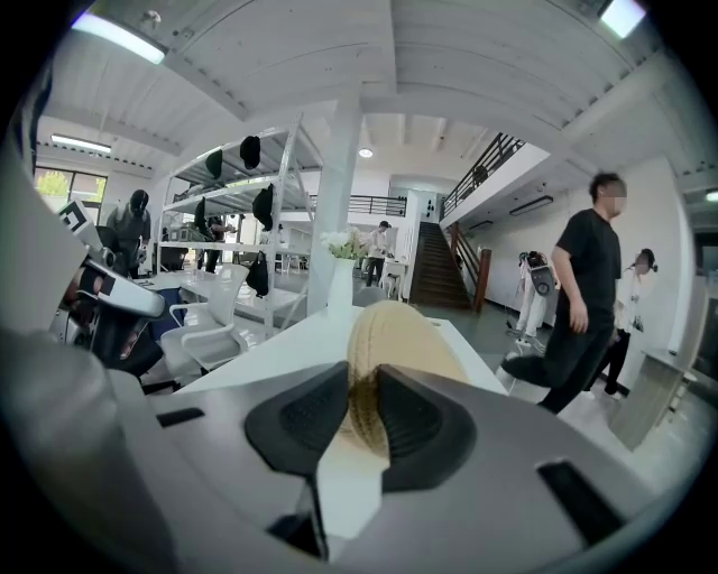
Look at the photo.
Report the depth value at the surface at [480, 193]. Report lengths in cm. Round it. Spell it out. Two hundred eighty-nine centimetres.
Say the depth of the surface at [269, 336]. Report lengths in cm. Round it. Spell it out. One hundred one centimetres.
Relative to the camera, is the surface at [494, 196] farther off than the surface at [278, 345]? Yep.
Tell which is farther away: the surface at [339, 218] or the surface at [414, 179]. The surface at [414, 179].
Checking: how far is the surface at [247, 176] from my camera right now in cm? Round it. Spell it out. One hundred fifty-six centimetres.
